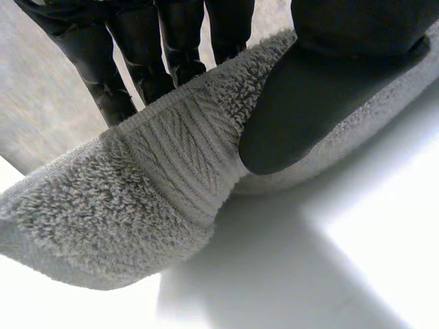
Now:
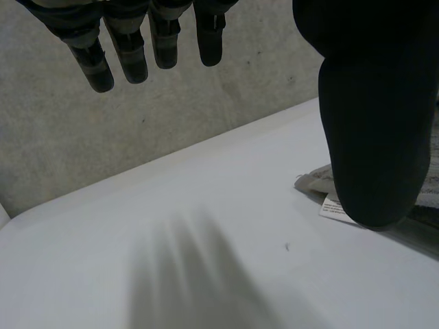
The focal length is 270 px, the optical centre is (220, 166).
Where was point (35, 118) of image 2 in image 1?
[43, 105]
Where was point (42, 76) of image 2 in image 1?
[35, 61]
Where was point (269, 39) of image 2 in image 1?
out of view
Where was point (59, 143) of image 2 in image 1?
[72, 124]
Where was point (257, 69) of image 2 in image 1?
out of view
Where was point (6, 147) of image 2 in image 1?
[27, 139]
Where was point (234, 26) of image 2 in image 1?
out of view
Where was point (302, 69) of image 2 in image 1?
out of view
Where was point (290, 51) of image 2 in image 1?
out of view
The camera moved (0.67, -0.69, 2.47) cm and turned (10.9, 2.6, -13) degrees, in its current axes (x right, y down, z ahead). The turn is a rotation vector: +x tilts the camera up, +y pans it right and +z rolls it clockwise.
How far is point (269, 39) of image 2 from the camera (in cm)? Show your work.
In image 1: out of view, so can't triangulate
Depth by eye ≈ 71.3 cm
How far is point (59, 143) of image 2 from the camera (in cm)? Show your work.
In image 1: (72, 124)
Lens distortion: small
With the camera's turn undone = (72, 124) rotated by (-10.9, -2.6, 13) degrees = (67, 141)
Disparity in x = 67 − 59 = 8 px, too small to triangulate
Depth by eye ≈ 61.7 cm
